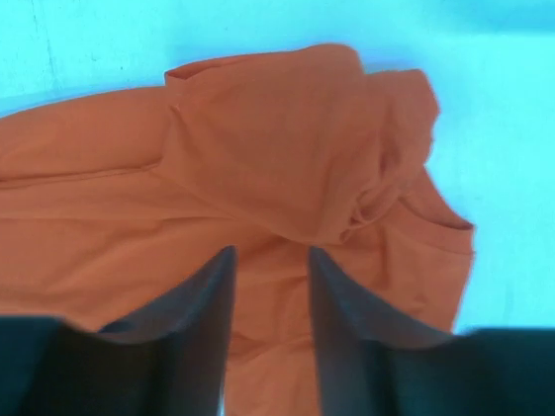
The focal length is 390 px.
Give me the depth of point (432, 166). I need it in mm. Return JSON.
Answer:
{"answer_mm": 312}
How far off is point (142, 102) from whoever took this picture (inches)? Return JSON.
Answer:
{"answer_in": 12.5}
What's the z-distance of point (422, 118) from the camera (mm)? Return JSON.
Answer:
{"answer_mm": 286}
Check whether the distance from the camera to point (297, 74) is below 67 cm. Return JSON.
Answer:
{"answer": true}
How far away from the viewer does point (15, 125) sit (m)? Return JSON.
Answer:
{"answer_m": 0.326}
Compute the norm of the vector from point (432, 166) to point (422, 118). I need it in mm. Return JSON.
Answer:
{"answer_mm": 45}
